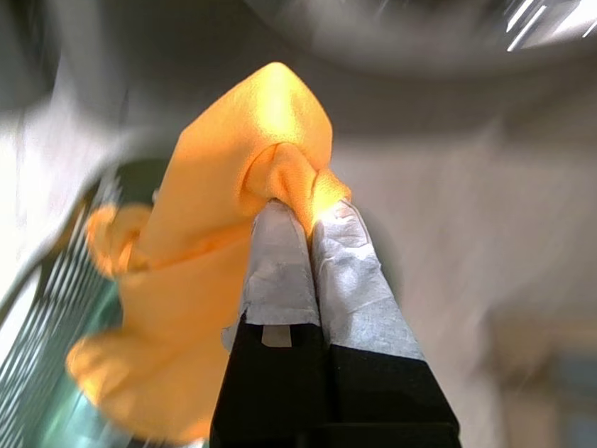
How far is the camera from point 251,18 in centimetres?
45.4

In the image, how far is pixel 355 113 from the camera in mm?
743

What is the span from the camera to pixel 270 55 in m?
0.526

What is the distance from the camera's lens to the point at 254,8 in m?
0.437

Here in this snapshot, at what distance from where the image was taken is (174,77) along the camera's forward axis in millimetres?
560

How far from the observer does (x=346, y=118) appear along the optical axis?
758 mm

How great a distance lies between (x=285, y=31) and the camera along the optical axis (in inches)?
19.02

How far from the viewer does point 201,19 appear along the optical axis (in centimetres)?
44.7
